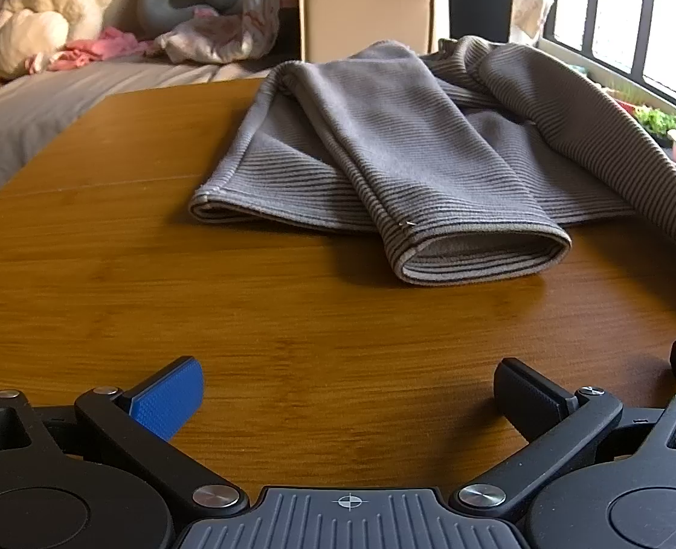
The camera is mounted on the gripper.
farther from viewpoint the surface at (x=200, y=104) vs the surface at (x=151, y=448): The surface at (x=200, y=104)
which farther the surface at (x=665, y=215) vs the surface at (x=658, y=109): The surface at (x=658, y=109)
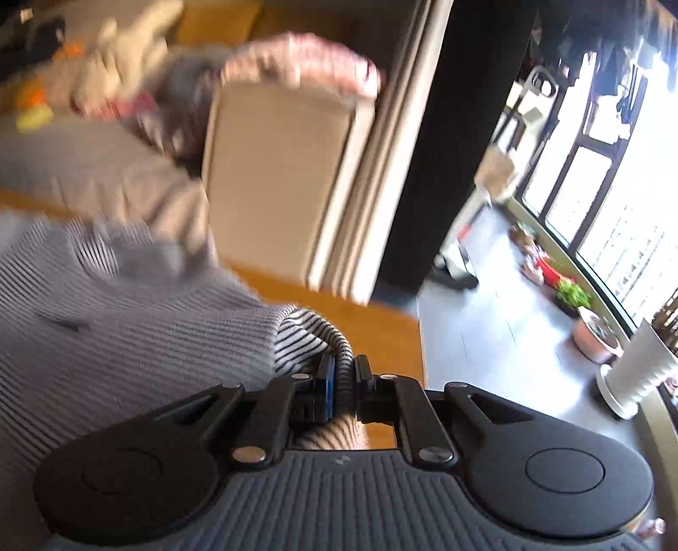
farther from viewpoint the surface at (x=505, y=317) vs the surface at (x=271, y=29): The surface at (x=505, y=317)
which farther the surface at (x=520, y=341) vs the surface at (x=141, y=89): The surface at (x=520, y=341)
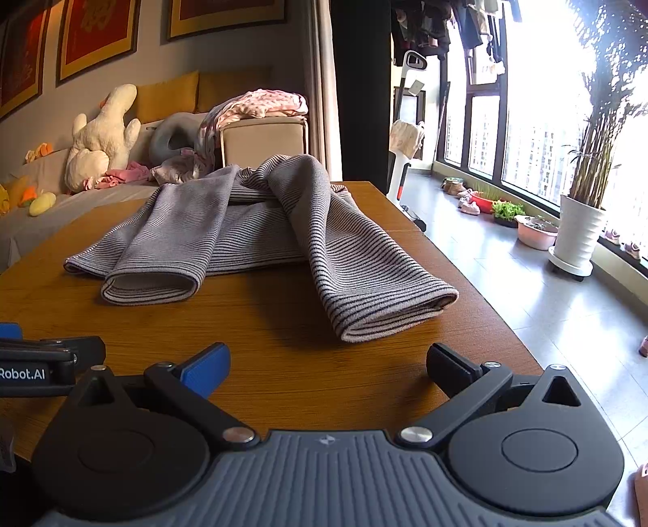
farther from viewpoint the surface at (x=179, y=374) vs the surface at (x=240, y=283): The surface at (x=240, y=283)
which farther the surface at (x=267, y=20) vs the surface at (x=531, y=119): The surface at (x=531, y=119)
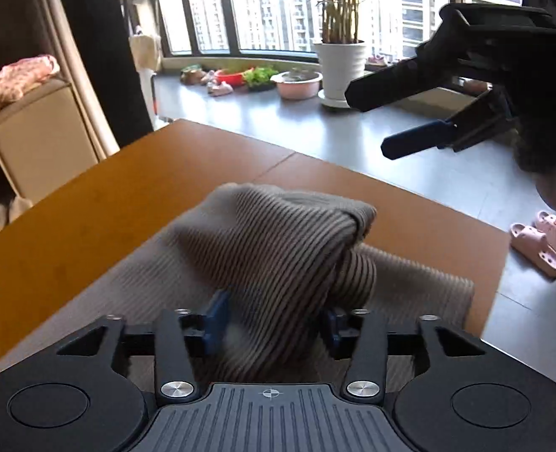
farther from viewpoint the surface at (x=509, y=148) vs the surface at (x=414, y=209): The surface at (x=509, y=148)
which farther the surface at (x=512, y=220) vs the surface at (x=334, y=9): The surface at (x=334, y=9)
